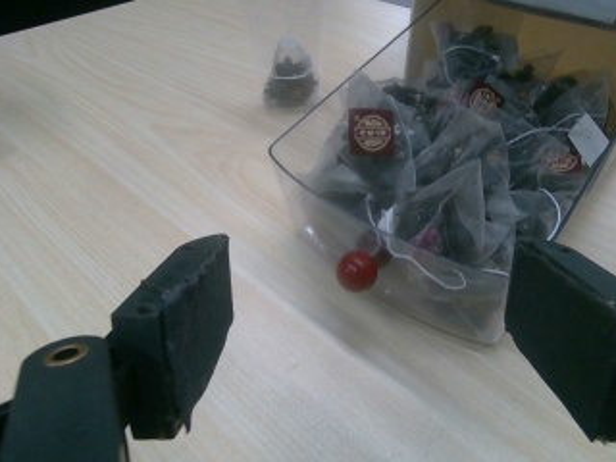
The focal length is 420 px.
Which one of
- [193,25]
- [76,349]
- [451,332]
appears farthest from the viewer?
[193,25]

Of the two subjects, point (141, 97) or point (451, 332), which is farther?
point (141, 97)

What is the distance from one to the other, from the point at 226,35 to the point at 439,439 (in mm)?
433

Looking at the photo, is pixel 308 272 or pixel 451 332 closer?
pixel 451 332

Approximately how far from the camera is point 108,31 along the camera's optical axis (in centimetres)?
46.4

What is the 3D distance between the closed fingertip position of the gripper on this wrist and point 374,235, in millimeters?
50

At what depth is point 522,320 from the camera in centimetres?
9.0

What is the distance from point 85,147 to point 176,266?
0.27 meters

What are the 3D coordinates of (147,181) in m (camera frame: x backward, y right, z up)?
(-0.276, -0.104, 0.032)

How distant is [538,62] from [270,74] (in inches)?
7.09

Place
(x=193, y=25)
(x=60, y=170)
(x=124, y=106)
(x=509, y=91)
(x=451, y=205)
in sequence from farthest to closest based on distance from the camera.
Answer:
(x=193, y=25) > (x=124, y=106) > (x=60, y=170) > (x=509, y=91) > (x=451, y=205)

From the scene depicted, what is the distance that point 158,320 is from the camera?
2.60 inches

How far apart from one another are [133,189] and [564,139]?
0.815 feet

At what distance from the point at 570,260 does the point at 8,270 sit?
0.841 ft

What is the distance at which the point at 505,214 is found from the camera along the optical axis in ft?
0.58

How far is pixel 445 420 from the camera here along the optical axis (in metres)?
0.16

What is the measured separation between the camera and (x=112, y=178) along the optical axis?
28.1 centimetres

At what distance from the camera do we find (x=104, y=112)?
0.34 metres

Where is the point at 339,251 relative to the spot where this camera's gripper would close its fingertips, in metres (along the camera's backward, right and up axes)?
(-0.079, 0.000, -0.001)

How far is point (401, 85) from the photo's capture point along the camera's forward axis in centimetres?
21.5

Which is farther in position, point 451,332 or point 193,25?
point 193,25

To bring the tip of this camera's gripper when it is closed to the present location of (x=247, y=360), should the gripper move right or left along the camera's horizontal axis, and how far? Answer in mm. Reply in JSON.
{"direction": "left", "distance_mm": 41}

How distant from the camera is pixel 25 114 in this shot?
342mm

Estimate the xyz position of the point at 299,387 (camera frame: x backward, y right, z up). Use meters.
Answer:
(-0.175, -0.003, -0.066)

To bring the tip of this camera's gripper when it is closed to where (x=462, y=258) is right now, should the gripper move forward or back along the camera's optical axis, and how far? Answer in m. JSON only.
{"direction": "forward", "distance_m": 0.057}

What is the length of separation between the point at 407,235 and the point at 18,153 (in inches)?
11.27

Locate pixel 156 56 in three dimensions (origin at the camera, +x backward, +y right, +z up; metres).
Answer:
(-0.415, -0.147, 0.171)
